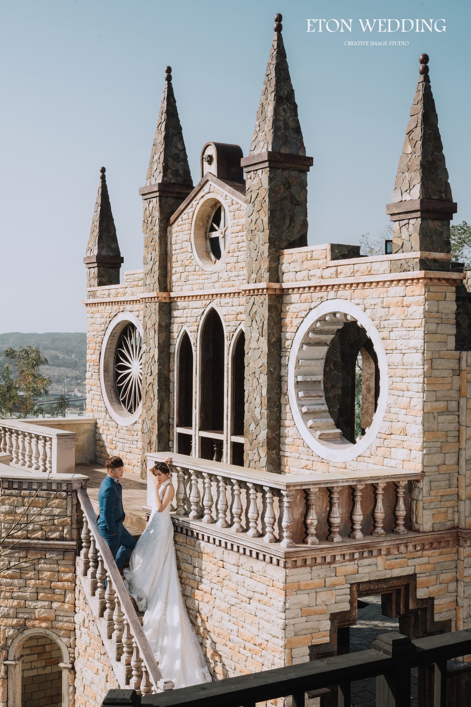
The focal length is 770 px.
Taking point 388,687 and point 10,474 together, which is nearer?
point 388,687

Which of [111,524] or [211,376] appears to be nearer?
[111,524]

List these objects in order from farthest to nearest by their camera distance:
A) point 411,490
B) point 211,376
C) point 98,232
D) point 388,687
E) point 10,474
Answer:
point 98,232, point 211,376, point 10,474, point 411,490, point 388,687

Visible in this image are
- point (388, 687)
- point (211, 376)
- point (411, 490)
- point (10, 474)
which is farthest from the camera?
point (211, 376)

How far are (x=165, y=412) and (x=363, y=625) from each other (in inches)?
257

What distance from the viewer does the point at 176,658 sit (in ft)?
33.0

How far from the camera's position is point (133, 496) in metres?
14.7

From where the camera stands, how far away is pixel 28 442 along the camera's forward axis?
14773mm

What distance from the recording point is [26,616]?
1246 centimetres

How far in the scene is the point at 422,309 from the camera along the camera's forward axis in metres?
9.85

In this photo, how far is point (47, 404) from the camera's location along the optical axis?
54562mm

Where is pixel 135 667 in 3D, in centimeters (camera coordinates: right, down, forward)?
(-128, 400, 985)

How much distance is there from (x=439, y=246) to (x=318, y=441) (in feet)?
11.6

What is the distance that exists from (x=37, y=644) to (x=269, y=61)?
11.6 meters

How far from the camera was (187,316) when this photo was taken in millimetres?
15867

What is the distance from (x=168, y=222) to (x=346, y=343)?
15.6 ft

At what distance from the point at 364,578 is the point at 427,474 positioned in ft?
5.11

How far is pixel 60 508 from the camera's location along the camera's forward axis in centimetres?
1214

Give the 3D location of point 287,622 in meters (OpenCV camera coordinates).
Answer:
(0.60, 3.09, 8.85)

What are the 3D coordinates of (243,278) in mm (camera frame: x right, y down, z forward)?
(138, -1345, 13906)

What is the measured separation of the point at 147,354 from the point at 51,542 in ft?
18.5

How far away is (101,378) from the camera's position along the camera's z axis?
19.6 m

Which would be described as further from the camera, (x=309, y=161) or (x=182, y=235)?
(x=182, y=235)
